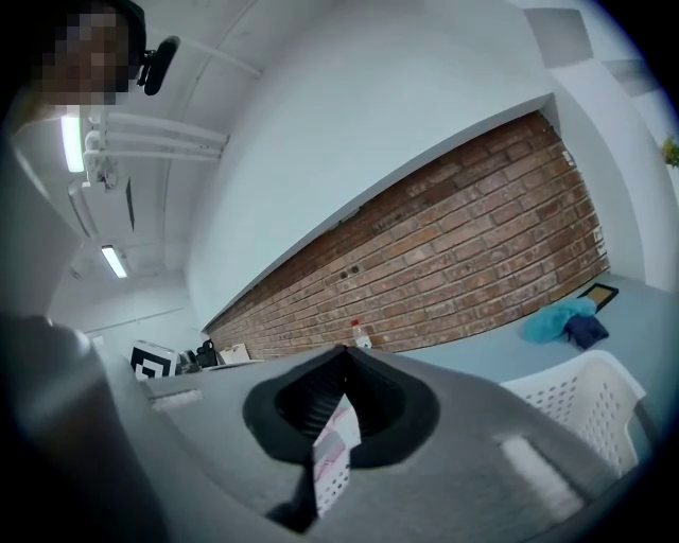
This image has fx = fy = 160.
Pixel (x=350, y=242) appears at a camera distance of 740 mm.
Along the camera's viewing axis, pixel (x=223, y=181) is 1167 mm out.
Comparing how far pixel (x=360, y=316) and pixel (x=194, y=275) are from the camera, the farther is pixel (x=194, y=275).
